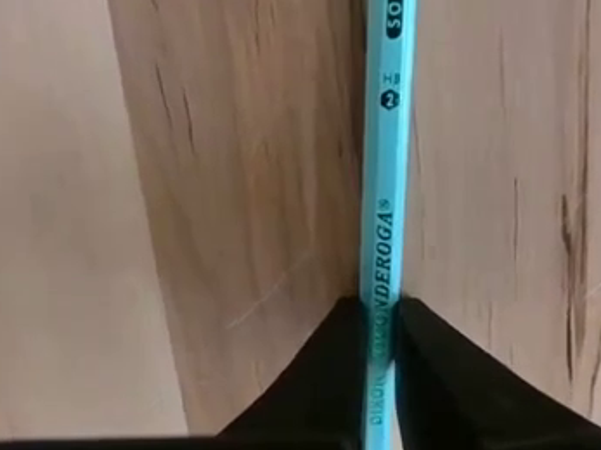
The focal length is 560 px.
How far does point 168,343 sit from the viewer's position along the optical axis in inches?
4.91

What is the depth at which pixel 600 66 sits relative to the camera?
3.71 inches

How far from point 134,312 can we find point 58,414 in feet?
0.117

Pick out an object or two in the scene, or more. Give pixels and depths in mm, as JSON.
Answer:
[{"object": "printed lettering", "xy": [376, 288], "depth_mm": 104}, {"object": "teal pencil", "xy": [383, 173], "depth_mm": 98}]

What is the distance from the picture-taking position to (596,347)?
11.0 cm

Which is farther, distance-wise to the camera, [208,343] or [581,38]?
[208,343]

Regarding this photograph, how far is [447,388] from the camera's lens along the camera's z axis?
0.068 meters

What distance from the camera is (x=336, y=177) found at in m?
0.105

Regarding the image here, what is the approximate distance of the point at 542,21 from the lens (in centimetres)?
9.4

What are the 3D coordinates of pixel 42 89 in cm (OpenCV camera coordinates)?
(-4.9, -2.6, 10.9)

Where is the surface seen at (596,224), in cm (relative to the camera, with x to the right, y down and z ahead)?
(5.6, 0.0, 10.3)

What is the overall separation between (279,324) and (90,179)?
0.048m

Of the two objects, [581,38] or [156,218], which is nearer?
[581,38]

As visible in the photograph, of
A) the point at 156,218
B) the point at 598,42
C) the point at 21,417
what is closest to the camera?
the point at 598,42

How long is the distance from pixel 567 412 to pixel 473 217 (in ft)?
0.161

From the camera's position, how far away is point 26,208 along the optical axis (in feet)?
0.387

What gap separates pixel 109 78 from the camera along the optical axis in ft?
0.349

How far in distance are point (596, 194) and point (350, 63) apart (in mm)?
51
